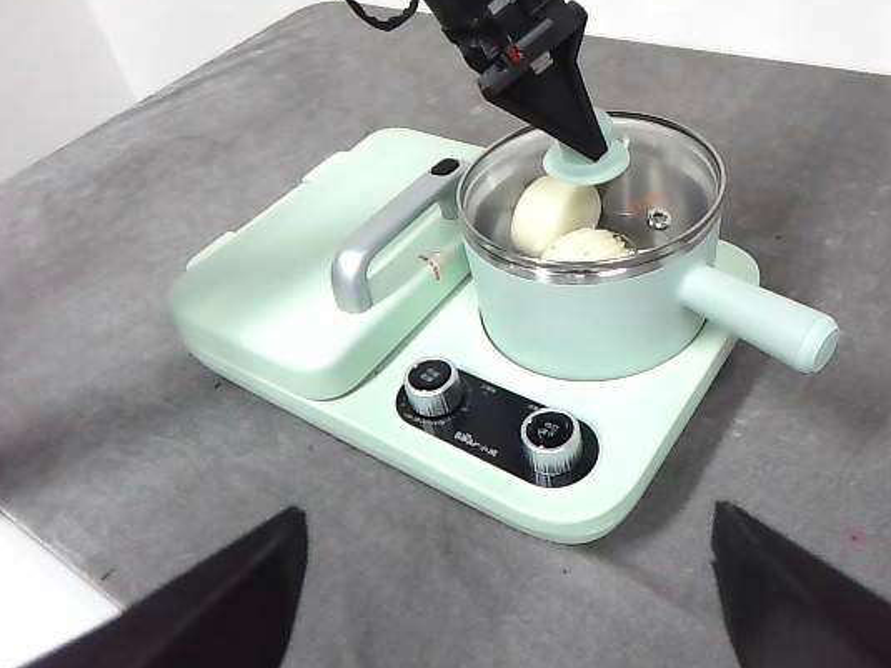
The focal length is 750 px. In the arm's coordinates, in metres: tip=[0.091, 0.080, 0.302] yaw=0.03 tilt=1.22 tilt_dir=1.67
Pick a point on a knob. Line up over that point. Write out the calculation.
Knob: at (432, 383)
Where the gripper would land: below the picture
Error right in the picture ≈ -0.080 m
Error up in the picture ≈ 0.245 m
Picture right, in the arm's axes = (cos(yaw), sin(yaw)) = (cos(0.03), sin(0.03)) = (1.000, 0.030)
Picture up, in the arm's axes = (-sin(yaw), cos(yaw)) = (-0.030, 1.000)
Move = error right * picture right + error up * picture up = -0.080 * (1.000, 0.030) + 0.245 * (-0.030, 1.000) = (-0.087, 0.243) m
Target = tip + move = (0.091, 0.080) + (-0.087, 0.243) = (0.004, 0.323) m
Distance to move = sqrt((-0.087)^2 + 0.243^2) = 0.258 m
Lined up before moving (within 0.02 m)? 0.258 >= 0.02, so no
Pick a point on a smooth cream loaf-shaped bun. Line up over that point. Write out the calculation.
Smooth cream loaf-shaped bun: at (553, 209)
Where the gripper would land: below the picture
Error right in the picture ≈ 0.003 m
Error up in the picture ≈ 0.331 m
Picture right, in the arm's axes = (cos(yaw), sin(yaw)) = (cos(0.03), sin(0.03)) = (1.000, 0.030)
Picture up, in the arm's axes = (-sin(yaw), cos(yaw)) = (-0.030, 1.000)
Move = error right * picture right + error up * picture up = 0.003 * (1.000, 0.030) + 0.331 * (-0.030, 1.000) = (-0.007, 0.331) m
Target = tip + move = (0.091, 0.080) + (-0.007, 0.331) = (0.084, 0.411) m
Distance to move = sqrt((-0.007)^2 + 0.331^2) = 0.331 m
Lined up before moving (within 0.02 m)? 0.331 >= 0.02, so no
